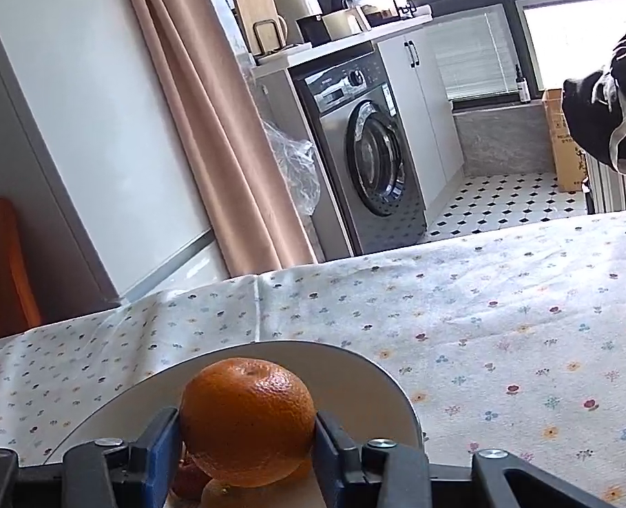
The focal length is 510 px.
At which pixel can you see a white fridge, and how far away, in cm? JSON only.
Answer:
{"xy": [42, 118], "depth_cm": 88.3}

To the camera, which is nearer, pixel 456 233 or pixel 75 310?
pixel 75 310

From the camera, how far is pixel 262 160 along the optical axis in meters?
1.29

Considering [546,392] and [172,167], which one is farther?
[172,167]

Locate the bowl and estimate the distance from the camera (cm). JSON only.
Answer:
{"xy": [386, 394], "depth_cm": 22.7}

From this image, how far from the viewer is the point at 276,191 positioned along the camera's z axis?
52.16 inches

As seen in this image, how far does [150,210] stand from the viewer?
1.10m

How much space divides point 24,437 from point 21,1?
2.973 feet

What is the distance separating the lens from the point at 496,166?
2.59 metres

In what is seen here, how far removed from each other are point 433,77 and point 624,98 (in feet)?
5.40

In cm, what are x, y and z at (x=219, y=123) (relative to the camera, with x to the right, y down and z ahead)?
(-21.6, -31.1, 117.7)

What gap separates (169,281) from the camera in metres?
1.11

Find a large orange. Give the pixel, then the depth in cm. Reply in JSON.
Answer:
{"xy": [246, 421], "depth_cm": 11.8}

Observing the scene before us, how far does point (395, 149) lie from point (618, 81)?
1.16m

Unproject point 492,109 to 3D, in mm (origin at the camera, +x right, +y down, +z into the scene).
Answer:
(934, -750, 2464)

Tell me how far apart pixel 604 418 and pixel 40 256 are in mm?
1152

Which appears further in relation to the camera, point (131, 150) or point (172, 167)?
point (172, 167)

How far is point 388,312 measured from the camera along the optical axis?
0.36m

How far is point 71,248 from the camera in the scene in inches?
39.21

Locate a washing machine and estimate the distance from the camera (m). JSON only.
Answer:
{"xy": [366, 153], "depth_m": 1.815}

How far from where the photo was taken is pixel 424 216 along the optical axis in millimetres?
2169
